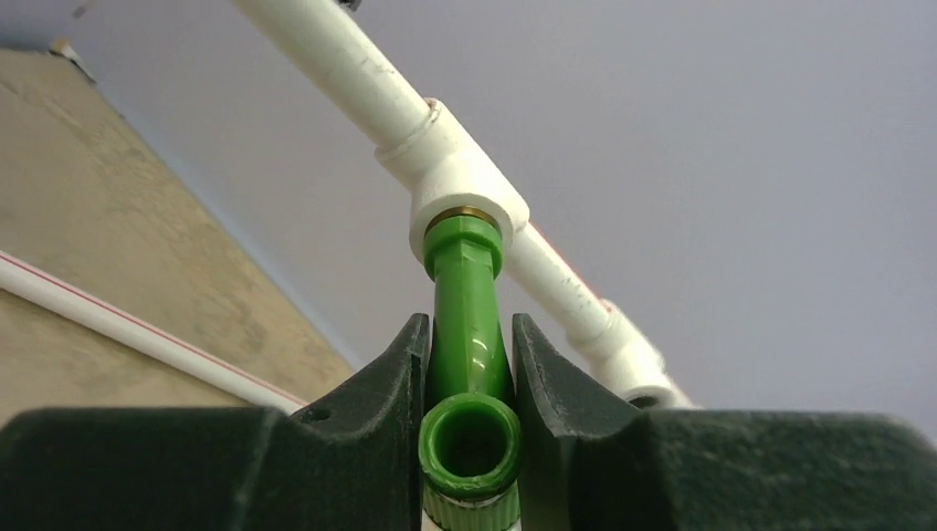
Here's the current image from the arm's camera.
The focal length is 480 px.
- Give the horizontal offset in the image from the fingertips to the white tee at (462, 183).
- left 0.4 cm
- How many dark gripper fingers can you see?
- I can see two gripper fingers.
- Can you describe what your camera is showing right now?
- My two dark gripper fingers are on either side of a green plastic fitting that is attached to white piping in front of a pale wall.
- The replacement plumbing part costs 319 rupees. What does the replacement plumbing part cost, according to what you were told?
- 319 rupees
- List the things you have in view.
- Green fitting, white pipes, white pipe joints, gripper fingers, pale wall, tan surface
